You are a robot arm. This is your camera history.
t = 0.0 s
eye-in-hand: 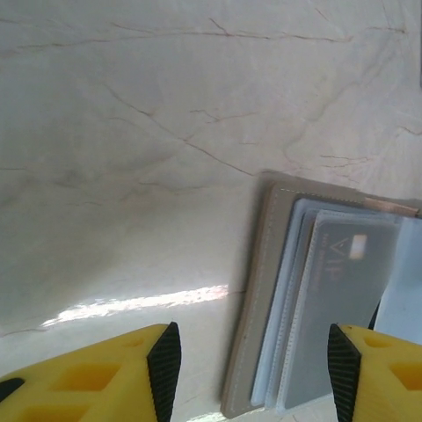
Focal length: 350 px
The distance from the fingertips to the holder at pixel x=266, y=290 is 55 millimetres.
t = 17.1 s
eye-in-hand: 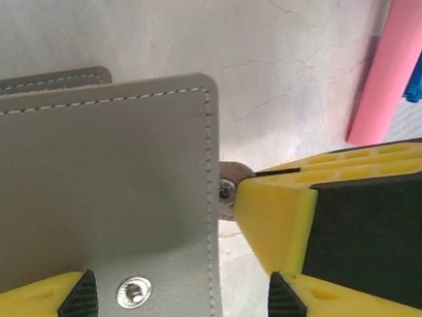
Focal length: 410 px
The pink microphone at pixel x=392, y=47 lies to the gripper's right.
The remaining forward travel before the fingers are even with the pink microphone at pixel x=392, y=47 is 211 millimetres.
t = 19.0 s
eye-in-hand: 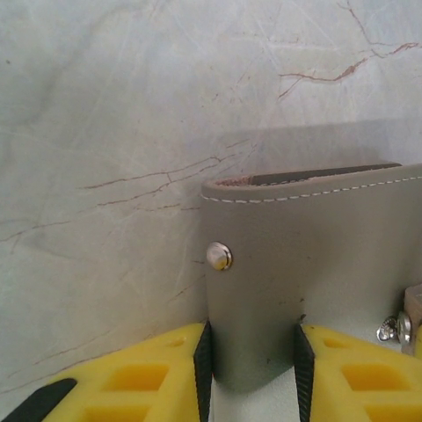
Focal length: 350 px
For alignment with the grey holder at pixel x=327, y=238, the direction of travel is right.
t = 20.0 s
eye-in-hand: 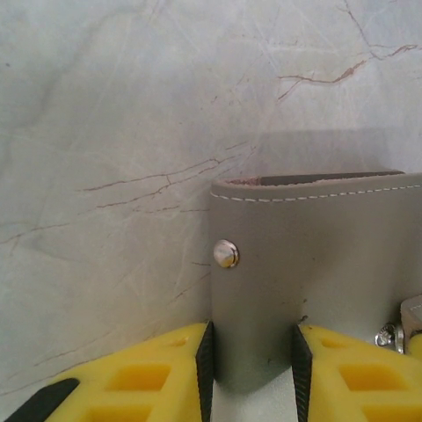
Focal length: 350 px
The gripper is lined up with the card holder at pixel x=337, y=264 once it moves 22 millimetres right and 20 millimetres up.
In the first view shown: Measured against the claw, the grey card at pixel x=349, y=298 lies right.
